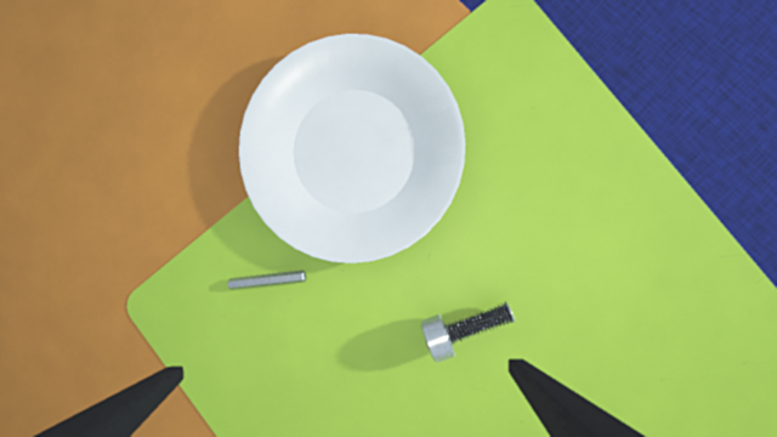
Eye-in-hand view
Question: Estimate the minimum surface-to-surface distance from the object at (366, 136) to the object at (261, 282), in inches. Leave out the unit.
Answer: 0.8

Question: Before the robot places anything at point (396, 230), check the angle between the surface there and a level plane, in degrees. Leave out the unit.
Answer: 25

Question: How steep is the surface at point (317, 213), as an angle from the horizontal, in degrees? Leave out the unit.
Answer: 27

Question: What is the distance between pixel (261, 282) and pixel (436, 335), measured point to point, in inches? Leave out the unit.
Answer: 5.2

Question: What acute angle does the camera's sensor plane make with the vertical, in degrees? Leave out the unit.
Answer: 84

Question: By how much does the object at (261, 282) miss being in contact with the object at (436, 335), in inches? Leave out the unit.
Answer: 3.5

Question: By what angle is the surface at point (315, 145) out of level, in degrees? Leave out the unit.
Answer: 0

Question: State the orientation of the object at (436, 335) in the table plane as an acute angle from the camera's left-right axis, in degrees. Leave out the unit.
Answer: 21

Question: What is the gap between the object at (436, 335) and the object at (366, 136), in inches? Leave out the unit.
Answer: 2.0

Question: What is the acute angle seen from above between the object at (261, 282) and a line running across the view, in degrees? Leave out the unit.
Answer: 7

